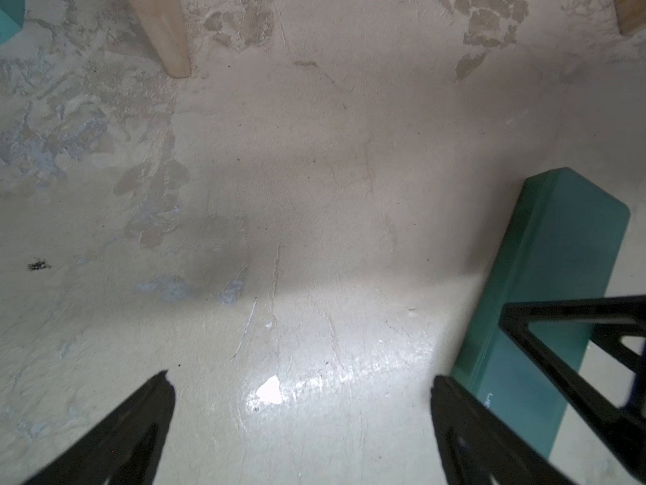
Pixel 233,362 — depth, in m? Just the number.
0.179
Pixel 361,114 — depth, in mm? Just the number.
203
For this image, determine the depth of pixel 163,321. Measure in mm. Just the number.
171
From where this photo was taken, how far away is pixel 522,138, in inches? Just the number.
9.1
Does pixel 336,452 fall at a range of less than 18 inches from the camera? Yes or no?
yes
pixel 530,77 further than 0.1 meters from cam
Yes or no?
yes
